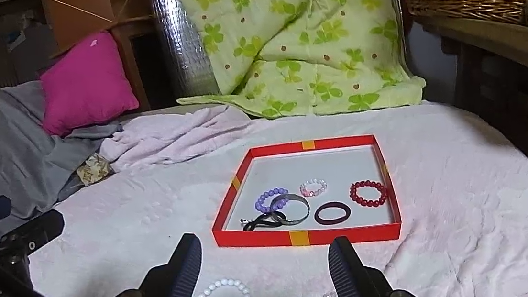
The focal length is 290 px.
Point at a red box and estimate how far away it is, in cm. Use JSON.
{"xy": [285, 236], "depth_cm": 38.6}
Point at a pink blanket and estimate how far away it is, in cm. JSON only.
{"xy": [149, 139], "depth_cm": 81.4}
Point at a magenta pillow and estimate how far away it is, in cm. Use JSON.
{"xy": [85, 88], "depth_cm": 88.6}
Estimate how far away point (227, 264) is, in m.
0.39
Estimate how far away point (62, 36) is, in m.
1.00
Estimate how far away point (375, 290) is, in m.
0.08
